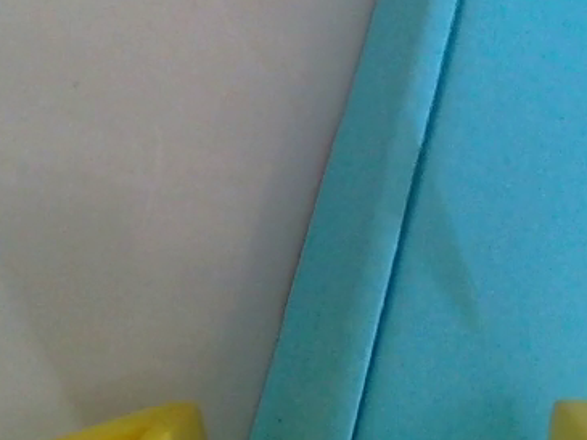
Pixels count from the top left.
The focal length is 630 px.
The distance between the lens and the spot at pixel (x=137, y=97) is 0.107 m.
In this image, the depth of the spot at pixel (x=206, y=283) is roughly 0.109 m.
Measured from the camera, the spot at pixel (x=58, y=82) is 0.103 m away.
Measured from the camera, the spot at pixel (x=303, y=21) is 0.118 m away.
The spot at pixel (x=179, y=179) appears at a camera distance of 0.108 m.
